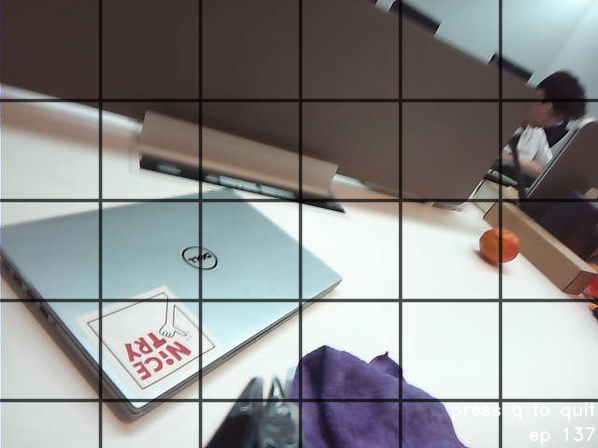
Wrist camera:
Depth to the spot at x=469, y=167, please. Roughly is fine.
It's 100 cm away.
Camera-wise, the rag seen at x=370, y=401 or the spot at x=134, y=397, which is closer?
The spot at x=134, y=397 is closer.
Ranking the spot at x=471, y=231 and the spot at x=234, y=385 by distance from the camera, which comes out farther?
That would be the spot at x=471, y=231.
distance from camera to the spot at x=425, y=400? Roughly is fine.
The depth is 43 cm.
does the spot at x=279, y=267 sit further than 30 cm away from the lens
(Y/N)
Y
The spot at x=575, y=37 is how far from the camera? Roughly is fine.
Maybe 490 cm.
